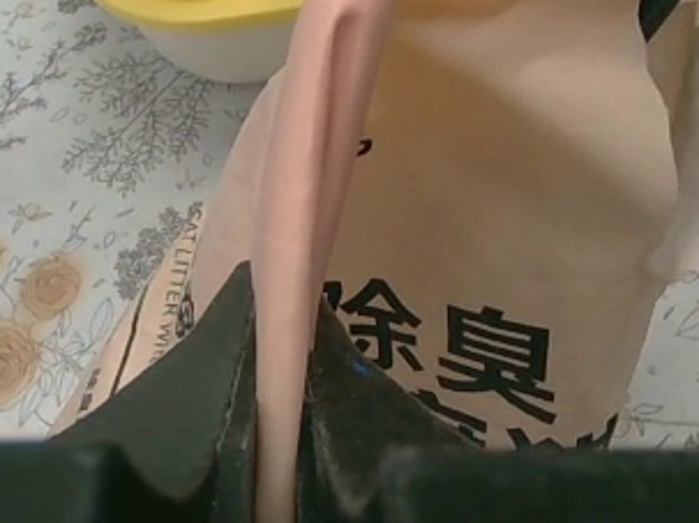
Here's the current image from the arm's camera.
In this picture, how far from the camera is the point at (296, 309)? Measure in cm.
9.8cm
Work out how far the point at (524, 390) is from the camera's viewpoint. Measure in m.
0.167m
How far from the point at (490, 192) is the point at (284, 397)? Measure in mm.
64mm
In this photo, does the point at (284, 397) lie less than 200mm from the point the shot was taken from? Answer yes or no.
yes
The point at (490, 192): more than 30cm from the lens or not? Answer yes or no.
no
